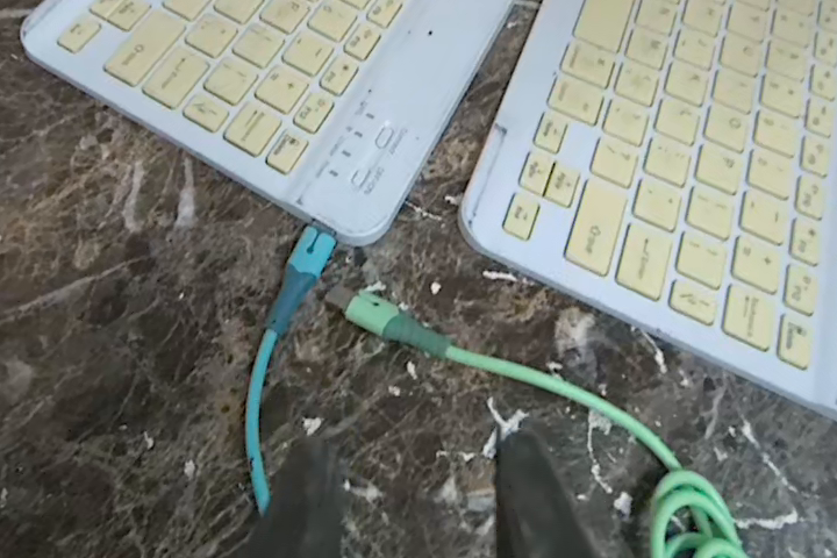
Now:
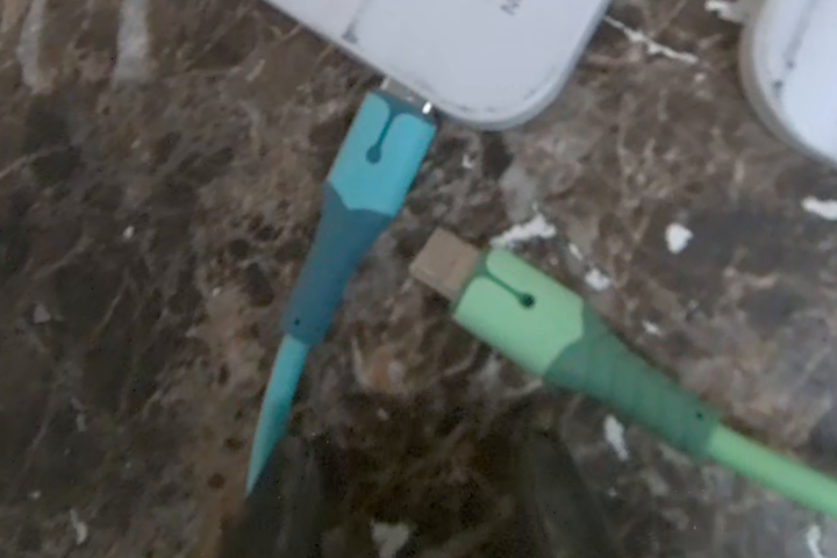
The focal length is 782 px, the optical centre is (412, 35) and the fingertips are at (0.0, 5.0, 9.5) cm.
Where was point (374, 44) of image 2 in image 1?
[310, 206]
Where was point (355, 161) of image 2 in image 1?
[302, 253]
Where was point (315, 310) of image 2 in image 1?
[280, 320]
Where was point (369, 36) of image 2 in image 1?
[307, 202]
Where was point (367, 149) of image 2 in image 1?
[307, 248]
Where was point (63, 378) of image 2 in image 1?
[143, 367]
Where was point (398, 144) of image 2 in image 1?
[321, 246]
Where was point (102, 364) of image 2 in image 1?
[165, 359]
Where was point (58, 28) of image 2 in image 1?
[145, 202]
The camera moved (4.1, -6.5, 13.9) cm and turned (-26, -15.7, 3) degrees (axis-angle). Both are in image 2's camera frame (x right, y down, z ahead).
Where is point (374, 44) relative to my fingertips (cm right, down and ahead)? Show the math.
In image 1: (310, 206)
Lens distortion: small, but non-square pixels can throw off triangulation
Depth by eye ≈ 10.7 cm
Right of the camera = (x − centre x) × depth / focal length = (374 − 412) × 10.7 / 782 = -0.5 cm
Down from the camera = (y − centre y) × depth / focal length = (44 − 35) × 10.7 / 782 = 0.1 cm
Offset = (right, down, depth) − fingertips = (-0.5, 0.1, 10.7) − (0.0, 5.0, 9.5) = (-0.5, -4.9, 1.2) cm
Between the fingers? no
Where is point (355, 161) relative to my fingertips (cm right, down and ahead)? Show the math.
In image 1: (302, 253)
Lens distortion: small
Corrected for the turn = (302, 253) rotated by (26, 15.7, -3) degrees = (523, -111)
Parallax in y = -111 − 161 = -272 px
Pixels from centre = -111 − 35 = -146 px
Depth = (focal length × move down − pixels from centre × move ahead) / parallax = (782 × (-6.5) − (-146) × 13.9) / (-272) = (-5083 − (-2029.4)) / (-272) = -3053.6 / (-272) = 11.2 cm
Right of the camera = (x − centre x) × depth / focal length = (355 − 412) × 11.2 / 782 = -0.8 cm
Down from the camera = (y − centre y) × depth / focal length = (161 − 35) × 11.2 / 782 = 1.8 cm
Offset = (right, down, depth) − fingertips = (-0.8, 1.8, 11.2) − (0.0, 5.0, 9.5) = (-0.8, -3.2, 1.7) cm
Between the fingers? no
